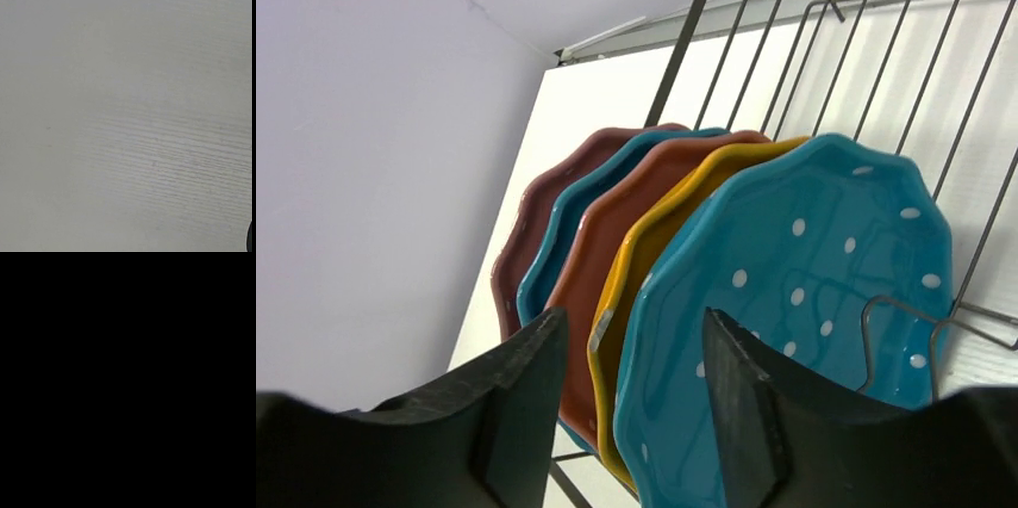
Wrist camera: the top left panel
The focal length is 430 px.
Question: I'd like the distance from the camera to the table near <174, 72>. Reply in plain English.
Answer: Depth: 344 millimetres.

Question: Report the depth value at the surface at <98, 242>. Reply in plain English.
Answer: Looks like 323 millimetres.

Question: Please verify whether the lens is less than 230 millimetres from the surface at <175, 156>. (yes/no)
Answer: no

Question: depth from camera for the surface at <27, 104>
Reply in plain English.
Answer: 362 millimetres, roughly.

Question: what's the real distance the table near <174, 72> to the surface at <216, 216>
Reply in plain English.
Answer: Straight line: 116 millimetres.

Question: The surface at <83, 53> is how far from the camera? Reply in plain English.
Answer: It's 363 millimetres away.

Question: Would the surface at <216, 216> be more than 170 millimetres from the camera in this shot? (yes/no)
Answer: yes

